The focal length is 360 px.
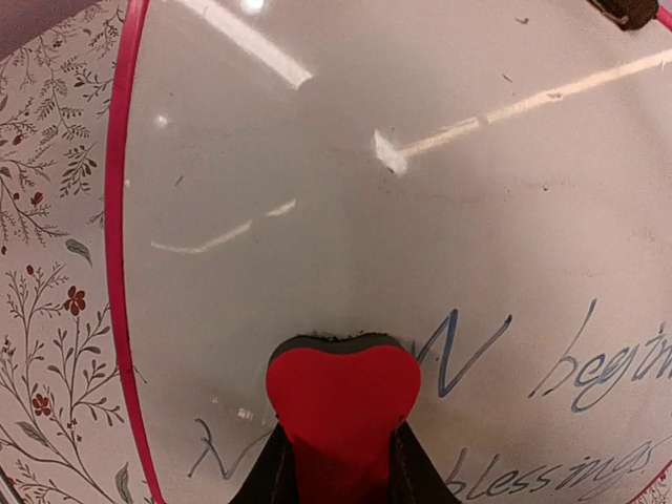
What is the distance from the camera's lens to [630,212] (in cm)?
8.6

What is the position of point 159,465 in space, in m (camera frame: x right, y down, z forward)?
(-0.079, 0.095, 0.126)

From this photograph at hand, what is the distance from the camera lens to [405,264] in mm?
92

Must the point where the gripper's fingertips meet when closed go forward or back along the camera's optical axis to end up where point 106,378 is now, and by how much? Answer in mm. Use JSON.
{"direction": "forward", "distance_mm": 90}

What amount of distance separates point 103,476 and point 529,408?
238mm

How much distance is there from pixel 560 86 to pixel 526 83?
11 mm

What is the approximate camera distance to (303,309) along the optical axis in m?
0.096

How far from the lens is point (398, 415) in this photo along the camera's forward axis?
0.081 metres

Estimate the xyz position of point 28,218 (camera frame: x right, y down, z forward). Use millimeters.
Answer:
(-240, -25, 206)

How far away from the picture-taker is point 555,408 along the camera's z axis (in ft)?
0.379

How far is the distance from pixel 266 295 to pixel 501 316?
2.69 inches

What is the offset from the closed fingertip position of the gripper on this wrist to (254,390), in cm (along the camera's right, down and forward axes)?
(-2.8, -0.8, 1.4)

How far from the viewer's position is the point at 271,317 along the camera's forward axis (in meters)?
0.097

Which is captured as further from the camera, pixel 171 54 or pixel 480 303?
pixel 480 303

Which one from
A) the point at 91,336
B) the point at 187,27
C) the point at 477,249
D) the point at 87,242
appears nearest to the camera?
the point at 187,27

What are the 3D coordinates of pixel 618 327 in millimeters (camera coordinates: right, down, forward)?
(104, 28, 102)

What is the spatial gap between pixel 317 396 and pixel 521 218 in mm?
69

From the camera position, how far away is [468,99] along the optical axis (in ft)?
0.251

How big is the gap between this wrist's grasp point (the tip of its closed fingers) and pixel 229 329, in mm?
45

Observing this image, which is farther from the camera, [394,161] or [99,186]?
[99,186]

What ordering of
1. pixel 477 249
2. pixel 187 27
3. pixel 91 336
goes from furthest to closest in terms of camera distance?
pixel 91 336 → pixel 477 249 → pixel 187 27

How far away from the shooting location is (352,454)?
80 millimetres

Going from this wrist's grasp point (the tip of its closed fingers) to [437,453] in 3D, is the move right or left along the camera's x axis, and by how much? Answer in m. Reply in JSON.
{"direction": "right", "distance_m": 0.037}

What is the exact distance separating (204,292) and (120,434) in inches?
6.36

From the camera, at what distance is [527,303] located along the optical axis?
97 mm

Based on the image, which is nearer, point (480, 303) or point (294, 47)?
point (294, 47)
